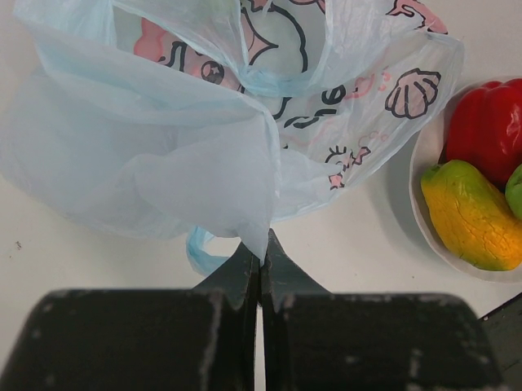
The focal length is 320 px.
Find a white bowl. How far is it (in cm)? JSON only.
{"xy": [430, 142], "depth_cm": 31.0}
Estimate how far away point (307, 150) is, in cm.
28.1
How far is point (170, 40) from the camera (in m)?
0.302
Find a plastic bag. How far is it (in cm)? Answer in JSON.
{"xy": [140, 148], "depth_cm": 26.3}
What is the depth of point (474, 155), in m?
0.285
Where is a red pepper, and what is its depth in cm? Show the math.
Pixel: (484, 138)
Edge pixels: (484, 85), (484, 174)
Size in the image = 174 - 85 = 89 px
True size: about 8.0 cm
Distance = focal length * true size / size in the image = 320 * 8.0 / 89 = 28.8 cm
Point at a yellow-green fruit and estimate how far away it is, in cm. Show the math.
Pixel: (475, 224)
Edge pixels: (437, 166), (508, 270)
Size in the image = sqrt((508 - 437)^2 + (270 - 166)^2) = 126 px
True size: about 10.6 cm
Distance = focal length * true size / size in the image = 320 * 10.6 / 126 = 26.9 cm
